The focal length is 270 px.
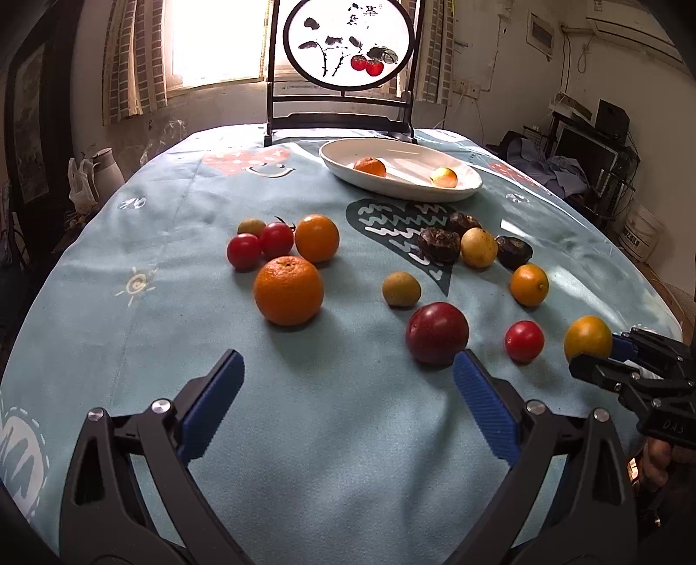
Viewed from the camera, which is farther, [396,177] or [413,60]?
[413,60]

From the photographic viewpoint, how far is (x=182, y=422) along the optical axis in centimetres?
5.9

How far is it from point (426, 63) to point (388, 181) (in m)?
1.014

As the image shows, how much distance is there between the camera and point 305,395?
5.26 inches

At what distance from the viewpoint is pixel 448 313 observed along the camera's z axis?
145 millimetres

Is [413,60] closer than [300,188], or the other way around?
[300,188]

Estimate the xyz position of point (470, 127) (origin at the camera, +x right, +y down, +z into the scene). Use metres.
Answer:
(0.676, -0.819, 1.208)

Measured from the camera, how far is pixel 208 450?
9.8 centimetres

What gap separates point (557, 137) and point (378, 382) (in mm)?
1879

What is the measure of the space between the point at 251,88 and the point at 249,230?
1.105 metres

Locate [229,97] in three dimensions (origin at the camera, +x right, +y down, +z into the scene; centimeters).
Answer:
(-52.7, -79.3, 91.1)

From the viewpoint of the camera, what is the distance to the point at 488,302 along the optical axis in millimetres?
200

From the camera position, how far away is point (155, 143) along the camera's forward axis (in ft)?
2.702

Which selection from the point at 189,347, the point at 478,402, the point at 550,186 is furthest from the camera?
the point at 550,186

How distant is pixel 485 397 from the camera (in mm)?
78

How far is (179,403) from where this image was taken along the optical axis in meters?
0.067

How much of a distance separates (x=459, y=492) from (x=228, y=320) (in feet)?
0.565
